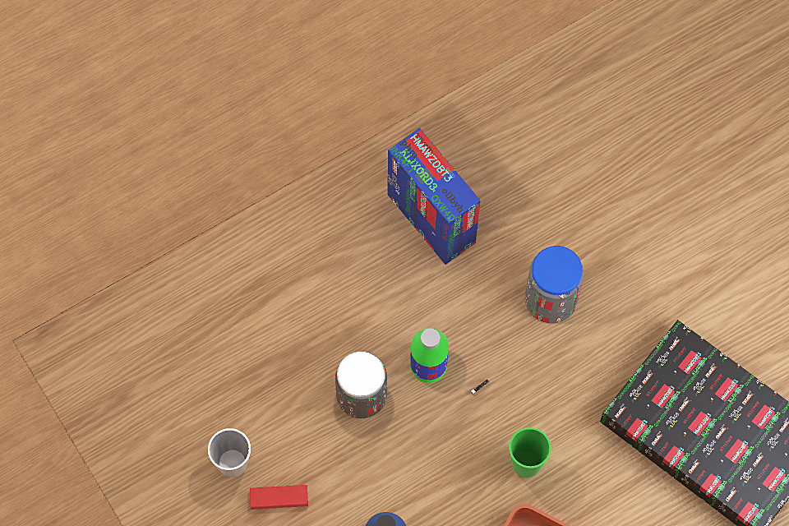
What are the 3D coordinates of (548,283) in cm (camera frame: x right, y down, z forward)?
(24.4, 3.3, 365.3)

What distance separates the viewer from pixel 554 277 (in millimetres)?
3657

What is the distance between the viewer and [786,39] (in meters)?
3.967

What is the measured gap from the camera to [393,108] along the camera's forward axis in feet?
15.996

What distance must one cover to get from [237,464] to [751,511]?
819mm

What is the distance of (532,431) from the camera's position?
143.03 inches

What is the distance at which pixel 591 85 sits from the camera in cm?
393.5

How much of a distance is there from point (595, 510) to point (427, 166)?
0.611m

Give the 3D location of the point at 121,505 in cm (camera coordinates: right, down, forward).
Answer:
(-43.6, 38.6, 368.1)

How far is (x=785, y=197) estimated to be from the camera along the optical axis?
3867 millimetres

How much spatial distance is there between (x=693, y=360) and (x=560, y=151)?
43.9 cm

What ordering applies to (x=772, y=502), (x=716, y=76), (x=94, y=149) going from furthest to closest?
(x=94, y=149) → (x=716, y=76) → (x=772, y=502)

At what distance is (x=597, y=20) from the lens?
3977 mm

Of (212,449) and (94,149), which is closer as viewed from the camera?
(212,449)

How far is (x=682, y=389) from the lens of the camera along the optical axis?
369.4 cm

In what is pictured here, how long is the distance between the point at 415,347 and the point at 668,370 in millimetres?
412

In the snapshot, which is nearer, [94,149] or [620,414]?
[620,414]
